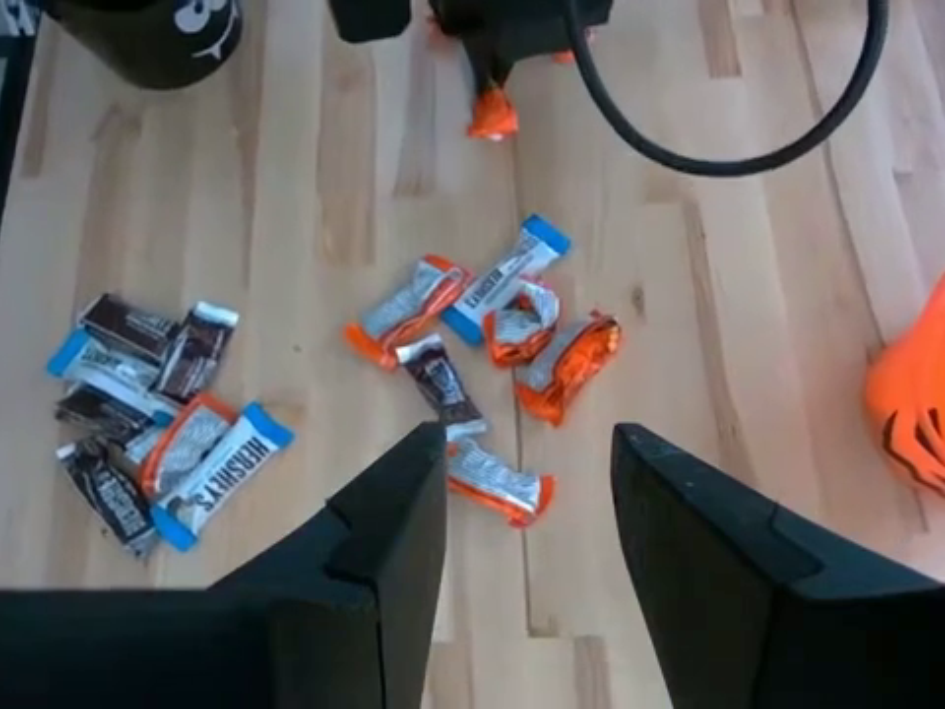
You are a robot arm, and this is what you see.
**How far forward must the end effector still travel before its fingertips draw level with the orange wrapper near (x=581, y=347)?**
26.3 centimeters along the approach axis.

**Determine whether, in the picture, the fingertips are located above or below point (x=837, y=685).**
The fingertips appear above point (x=837, y=685) in the picture.

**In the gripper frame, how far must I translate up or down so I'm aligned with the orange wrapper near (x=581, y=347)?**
Move the gripper 7.6 centimeters down.

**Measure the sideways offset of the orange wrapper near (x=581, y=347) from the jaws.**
Probably 4.7 centimeters to the right.

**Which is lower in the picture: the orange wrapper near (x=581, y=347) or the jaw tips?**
In the picture, the jaw tips appear lower than the orange wrapper near (x=581, y=347).

